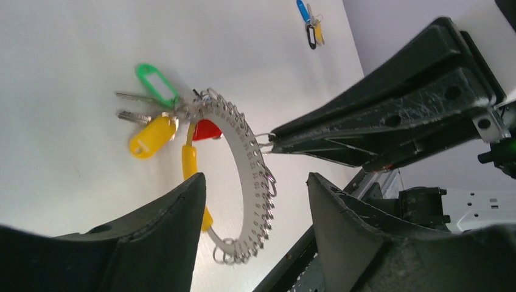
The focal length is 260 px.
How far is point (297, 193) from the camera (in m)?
0.394
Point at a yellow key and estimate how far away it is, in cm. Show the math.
Location: (151, 139)
Edges: (133, 155), (174, 119)
Size in pixels = √((174 - 133)² + (155 - 119)²) = 55 px
Actual size ≈ 4.9 cm
Distance = focal length × actual size / size in pixels = 260 × 4.9 / 55 = 23.2 cm
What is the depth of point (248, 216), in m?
0.199
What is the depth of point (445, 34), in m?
0.145
